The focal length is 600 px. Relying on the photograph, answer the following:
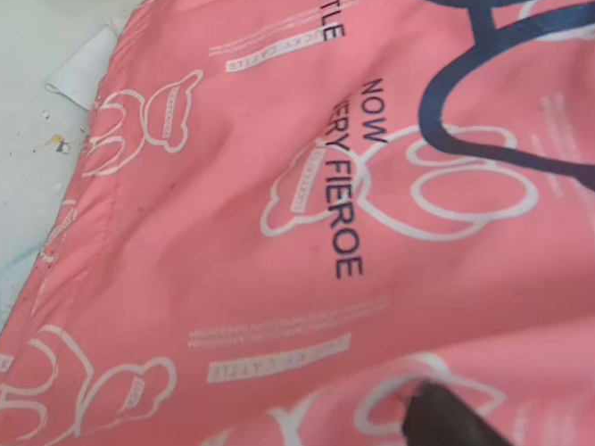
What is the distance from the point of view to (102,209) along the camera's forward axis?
0.22 metres

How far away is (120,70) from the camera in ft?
0.84

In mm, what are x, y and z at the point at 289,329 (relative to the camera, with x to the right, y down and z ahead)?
(-4, 24, 162)

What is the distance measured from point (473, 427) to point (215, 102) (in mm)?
141

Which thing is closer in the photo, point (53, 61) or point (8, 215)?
point (8, 215)

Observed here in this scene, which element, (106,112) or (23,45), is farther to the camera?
(23,45)

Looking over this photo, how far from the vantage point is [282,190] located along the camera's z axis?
184 millimetres

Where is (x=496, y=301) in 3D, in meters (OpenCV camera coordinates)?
(0.040, 0.014, 0.154)

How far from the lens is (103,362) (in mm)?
180

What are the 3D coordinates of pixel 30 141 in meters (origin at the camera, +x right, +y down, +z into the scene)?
(-0.125, -0.033, 0.265)

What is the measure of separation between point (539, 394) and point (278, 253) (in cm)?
7.0

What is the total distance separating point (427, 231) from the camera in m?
0.17

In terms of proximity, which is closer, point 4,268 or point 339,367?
point 339,367

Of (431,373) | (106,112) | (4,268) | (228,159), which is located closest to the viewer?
(431,373)

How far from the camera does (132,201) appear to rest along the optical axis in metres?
0.21

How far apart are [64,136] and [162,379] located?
146 millimetres

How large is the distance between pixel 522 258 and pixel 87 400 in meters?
0.12

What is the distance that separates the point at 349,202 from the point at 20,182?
0.505ft

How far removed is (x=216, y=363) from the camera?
16.5 centimetres

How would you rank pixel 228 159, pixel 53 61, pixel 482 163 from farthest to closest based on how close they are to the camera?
1. pixel 53 61
2. pixel 228 159
3. pixel 482 163

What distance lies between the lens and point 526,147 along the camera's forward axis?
0.573 ft

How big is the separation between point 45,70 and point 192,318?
188mm

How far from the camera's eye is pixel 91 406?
175mm
